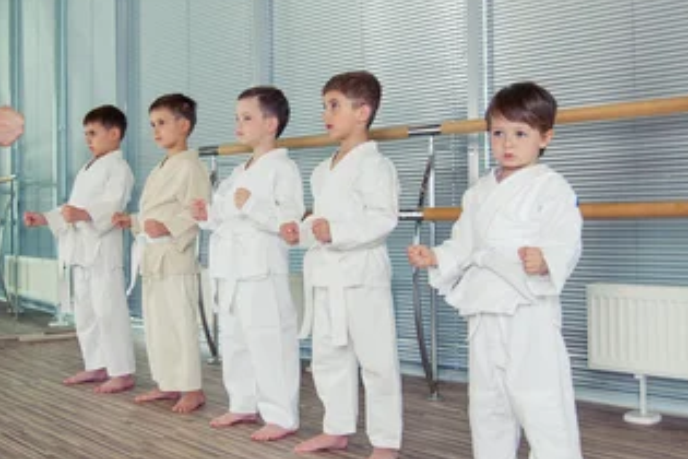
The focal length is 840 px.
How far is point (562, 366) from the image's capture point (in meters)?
2.06

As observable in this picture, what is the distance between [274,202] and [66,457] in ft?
3.29

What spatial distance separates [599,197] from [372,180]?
3.53 ft

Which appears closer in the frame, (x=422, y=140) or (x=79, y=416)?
(x=79, y=416)

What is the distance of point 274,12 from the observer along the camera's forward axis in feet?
14.1

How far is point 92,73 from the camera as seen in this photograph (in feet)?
16.9

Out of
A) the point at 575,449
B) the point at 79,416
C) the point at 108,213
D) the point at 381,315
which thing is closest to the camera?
the point at 575,449

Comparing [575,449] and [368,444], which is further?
[368,444]

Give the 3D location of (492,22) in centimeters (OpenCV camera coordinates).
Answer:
(59, -83, 344)

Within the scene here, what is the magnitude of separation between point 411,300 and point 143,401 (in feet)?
4.03

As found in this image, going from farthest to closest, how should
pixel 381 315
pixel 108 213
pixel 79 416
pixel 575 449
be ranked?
pixel 108 213, pixel 79 416, pixel 381 315, pixel 575 449

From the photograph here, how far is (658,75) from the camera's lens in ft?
9.81

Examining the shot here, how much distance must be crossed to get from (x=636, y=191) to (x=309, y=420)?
1396mm

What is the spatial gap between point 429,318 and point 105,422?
139 cm

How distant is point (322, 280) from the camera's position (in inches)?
98.7

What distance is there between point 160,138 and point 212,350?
1259 millimetres

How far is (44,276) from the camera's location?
4721 mm

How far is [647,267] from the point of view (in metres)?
3.03

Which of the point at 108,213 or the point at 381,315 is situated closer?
the point at 381,315

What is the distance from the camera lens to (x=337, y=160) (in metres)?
2.57

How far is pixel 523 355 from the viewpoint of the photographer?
2039mm

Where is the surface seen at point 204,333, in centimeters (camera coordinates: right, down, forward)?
(-72, 53, 430)

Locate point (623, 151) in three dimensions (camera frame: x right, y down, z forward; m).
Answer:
(0.99, -0.28, 3.08)
